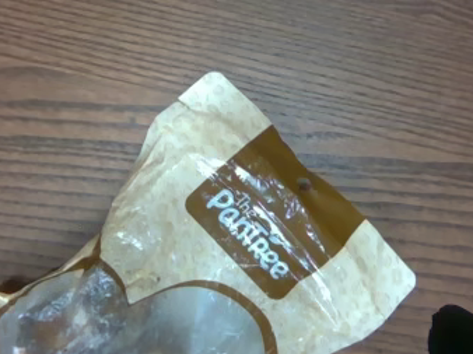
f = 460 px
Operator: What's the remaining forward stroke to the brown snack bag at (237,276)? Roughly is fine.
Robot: 11 cm
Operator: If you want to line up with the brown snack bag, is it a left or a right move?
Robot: Right
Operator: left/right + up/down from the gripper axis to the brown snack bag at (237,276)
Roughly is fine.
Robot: Right 1 cm, down 7 cm
